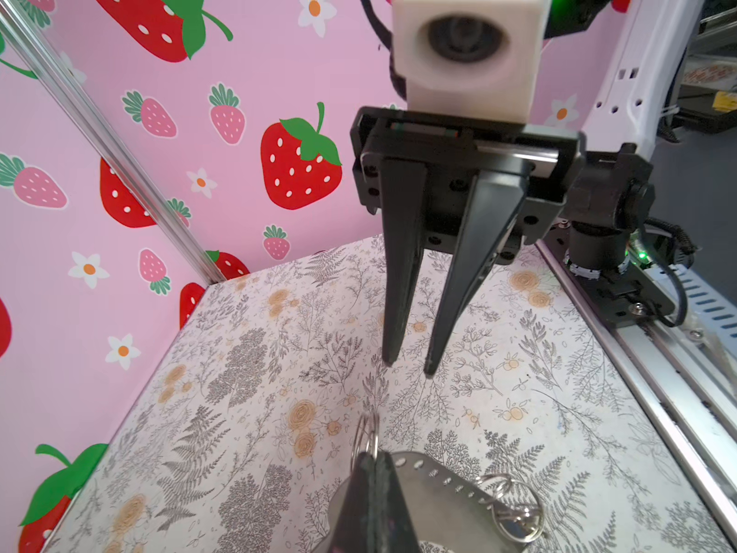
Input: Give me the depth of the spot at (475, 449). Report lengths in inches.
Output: 11.9 in, roughly.
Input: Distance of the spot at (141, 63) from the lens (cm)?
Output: 57.5 cm.
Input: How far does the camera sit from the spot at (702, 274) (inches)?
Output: 13.9 in from the camera.
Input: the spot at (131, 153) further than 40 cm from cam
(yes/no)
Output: yes
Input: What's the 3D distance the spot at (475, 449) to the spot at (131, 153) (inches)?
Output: Straight line: 32.0 in.
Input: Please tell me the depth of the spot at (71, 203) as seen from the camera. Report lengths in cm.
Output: Around 56.8 cm.
